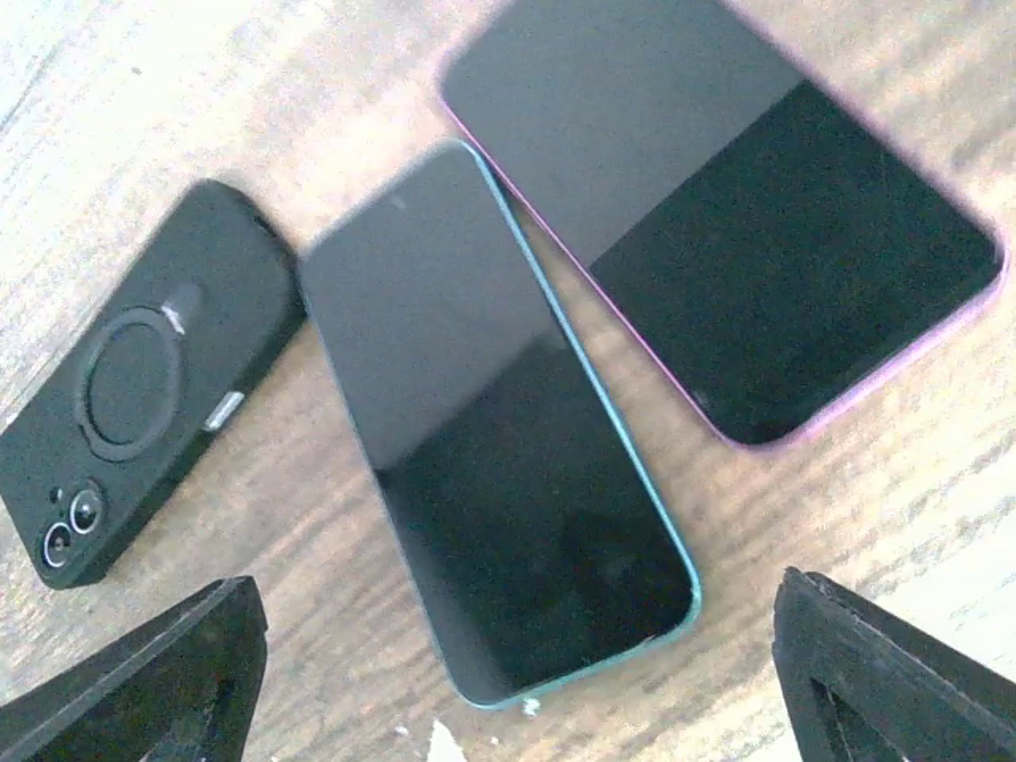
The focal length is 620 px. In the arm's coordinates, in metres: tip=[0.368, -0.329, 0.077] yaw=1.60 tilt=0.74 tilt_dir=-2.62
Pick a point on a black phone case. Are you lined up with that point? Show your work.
Black phone case: at (199, 318)
Where the gripper would land, going straight down: (618, 576)
Offset right in the image ≈ -0.141 m
Offset up in the image ≈ 0.082 m
Image right, in the arm's axes = (cos(yaw), sin(yaw)) = (cos(1.60), sin(1.60)) = (-0.029, 1.000)
Image up, in the arm's axes = (-sin(yaw), cos(yaw)) = (-1.000, -0.029)
Move = offset right · image right + offset up · image up = -0.141 · (-0.029, 1.000) + 0.082 · (-1.000, -0.029) = (-0.078, -0.143) m
Target = tip + move = (0.368, -0.329) + (-0.078, -0.143) = (0.290, -0.472) m
Distance to move = √((-0.078)² + (-0.143)²) = 0.163 m
Lined up (within 0.02 m)? 0.163 ≥ 0.02, so no
